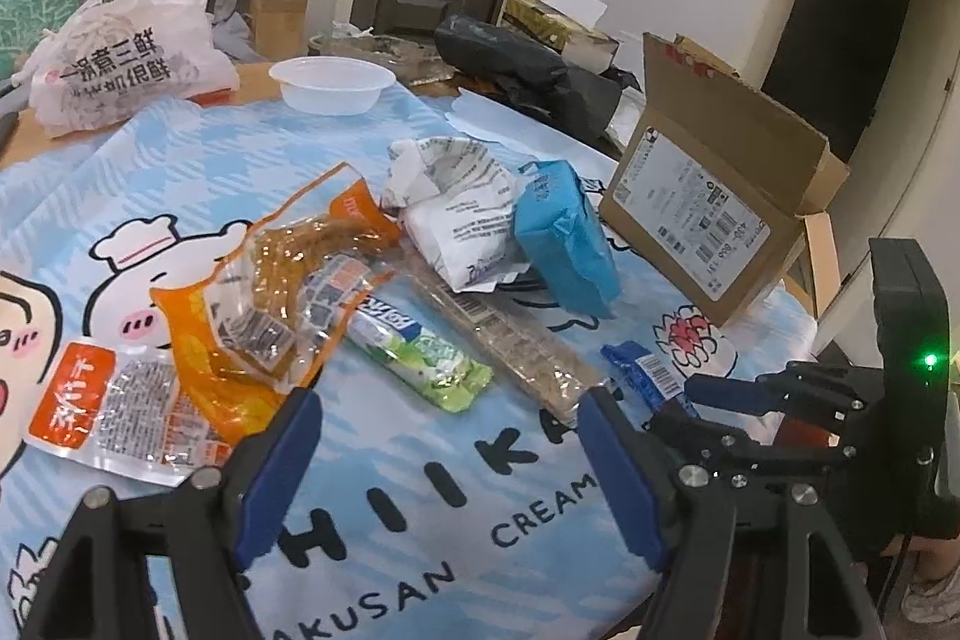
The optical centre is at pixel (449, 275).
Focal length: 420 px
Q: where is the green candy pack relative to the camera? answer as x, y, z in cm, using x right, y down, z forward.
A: [-1.5, 3.0, 19.5]
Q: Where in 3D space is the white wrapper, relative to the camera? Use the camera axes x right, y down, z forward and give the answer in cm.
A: [0.1, -4.3, 24.4]
